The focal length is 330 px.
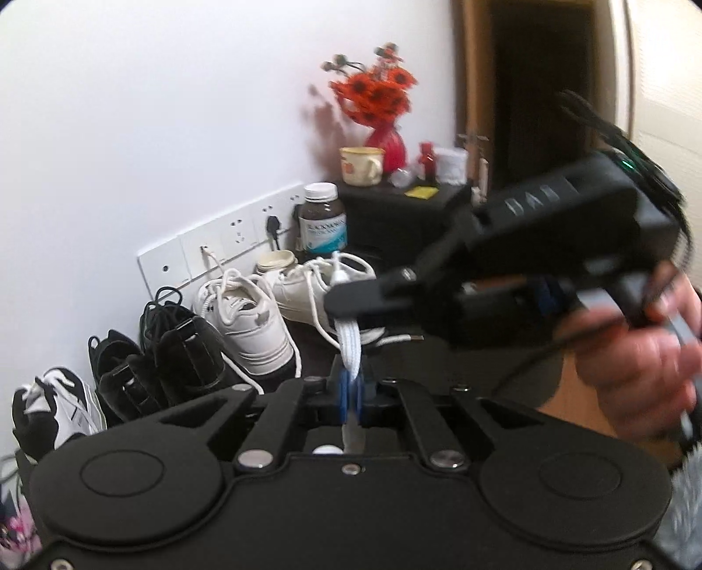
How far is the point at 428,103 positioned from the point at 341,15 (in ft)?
2.07

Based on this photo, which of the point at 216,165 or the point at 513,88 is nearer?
the point at 216,165

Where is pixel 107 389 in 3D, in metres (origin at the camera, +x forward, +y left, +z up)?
(0.269, 0.265, -0.114)

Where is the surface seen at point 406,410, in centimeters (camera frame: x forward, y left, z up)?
(8.0, -1.4, -3.3)

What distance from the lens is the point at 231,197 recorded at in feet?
2.01

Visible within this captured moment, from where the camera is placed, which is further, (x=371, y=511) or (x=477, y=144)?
(x=477, y=144)

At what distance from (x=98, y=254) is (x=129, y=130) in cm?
21.0

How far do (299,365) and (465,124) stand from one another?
5.576 ft

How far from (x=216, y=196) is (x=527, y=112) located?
3.05 meters

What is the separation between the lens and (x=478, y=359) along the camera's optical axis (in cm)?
46.6

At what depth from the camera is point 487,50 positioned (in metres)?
1.55

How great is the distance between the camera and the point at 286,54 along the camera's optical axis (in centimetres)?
60.3

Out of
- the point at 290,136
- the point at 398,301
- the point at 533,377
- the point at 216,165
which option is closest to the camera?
the point at 398,301

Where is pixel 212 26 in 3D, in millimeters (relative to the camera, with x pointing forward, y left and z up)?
(437, 266, 493)

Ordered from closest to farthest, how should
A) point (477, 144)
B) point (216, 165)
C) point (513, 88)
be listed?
1. point (216, 165)
2. point (477, 144)
3. point (513, 88)

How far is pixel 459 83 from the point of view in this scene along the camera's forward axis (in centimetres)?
144.3

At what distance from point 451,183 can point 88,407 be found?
0.85m

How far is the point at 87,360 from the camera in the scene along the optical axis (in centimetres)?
41.0

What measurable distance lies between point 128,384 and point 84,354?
25.0 centimetres

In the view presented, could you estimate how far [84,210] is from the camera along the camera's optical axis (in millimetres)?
373

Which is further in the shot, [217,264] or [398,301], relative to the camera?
[217,264]

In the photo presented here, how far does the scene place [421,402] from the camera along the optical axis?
0.09 meters

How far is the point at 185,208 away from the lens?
21.02 inches
